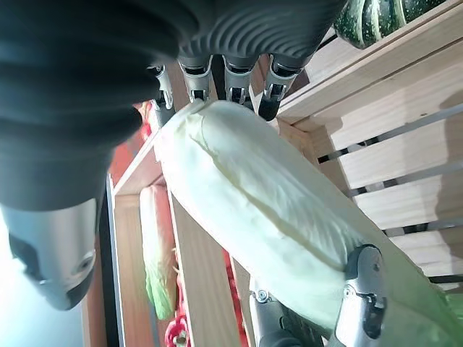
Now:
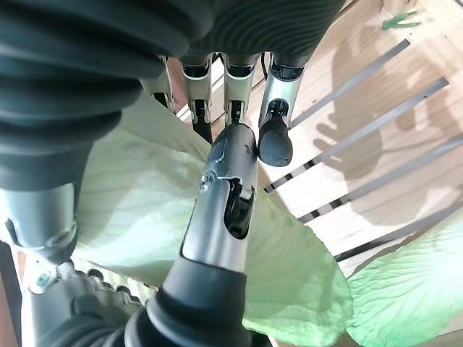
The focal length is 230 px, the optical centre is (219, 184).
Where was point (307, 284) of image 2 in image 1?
hidden
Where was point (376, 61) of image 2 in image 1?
out of view
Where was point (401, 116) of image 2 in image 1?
out of view
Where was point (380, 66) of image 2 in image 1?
out of view
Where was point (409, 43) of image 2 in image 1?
out of view
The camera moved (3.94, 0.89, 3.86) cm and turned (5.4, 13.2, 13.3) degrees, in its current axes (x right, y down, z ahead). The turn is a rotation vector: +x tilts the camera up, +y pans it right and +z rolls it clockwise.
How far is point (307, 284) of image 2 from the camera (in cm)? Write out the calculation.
In image 1: hidden, so can't triangulate
Depth by eye ~ 14.0 cm
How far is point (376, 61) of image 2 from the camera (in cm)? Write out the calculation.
In image 1: out of view, so can't triangulate
Depth by eye ~ 37.4 cm
